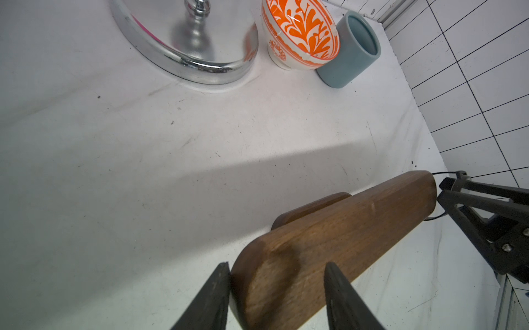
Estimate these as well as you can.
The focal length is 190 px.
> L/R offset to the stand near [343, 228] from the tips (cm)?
right: 4.6 cm
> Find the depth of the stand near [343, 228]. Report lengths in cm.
around 12.4 cm
